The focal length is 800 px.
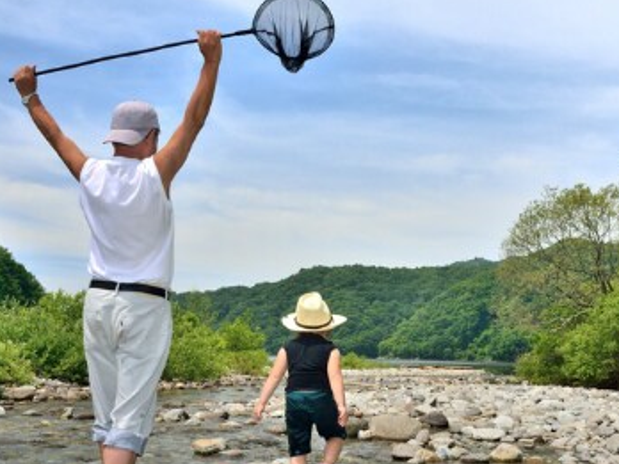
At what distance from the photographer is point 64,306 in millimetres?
27268

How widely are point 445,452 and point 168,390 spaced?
705 inches

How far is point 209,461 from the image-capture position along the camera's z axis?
953 cm

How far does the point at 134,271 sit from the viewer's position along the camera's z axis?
198 inches

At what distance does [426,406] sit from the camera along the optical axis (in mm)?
17312

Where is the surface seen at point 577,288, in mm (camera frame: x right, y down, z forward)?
(15851, 3386, 47666)

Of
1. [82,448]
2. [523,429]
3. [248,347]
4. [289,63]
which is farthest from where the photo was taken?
[248,347]

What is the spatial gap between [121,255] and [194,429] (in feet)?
28.7

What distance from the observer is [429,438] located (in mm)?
11821

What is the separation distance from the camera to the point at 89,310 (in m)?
5.08

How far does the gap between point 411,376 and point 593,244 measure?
1566cm

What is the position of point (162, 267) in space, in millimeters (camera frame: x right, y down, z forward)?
(-934, 227, 5079)

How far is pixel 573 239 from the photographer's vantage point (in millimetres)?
48990

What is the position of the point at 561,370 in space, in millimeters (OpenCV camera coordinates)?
(10306, 5691, 32832)

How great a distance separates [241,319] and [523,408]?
36.4m

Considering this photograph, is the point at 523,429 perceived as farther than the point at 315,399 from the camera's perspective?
Yes

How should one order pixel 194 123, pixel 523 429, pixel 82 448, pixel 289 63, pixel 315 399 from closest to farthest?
pixel 194 123, pixel 289 63, pixel 315 399, pixel 82 448, pixel 523 429

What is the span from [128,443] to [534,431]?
29.6 ft

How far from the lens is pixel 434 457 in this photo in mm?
9880

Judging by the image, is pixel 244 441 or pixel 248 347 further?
pixel 248 347

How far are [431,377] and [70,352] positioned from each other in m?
31.7

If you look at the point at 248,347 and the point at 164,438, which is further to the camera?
the point at 248,347

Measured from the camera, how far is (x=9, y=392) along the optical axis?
19.4 meters
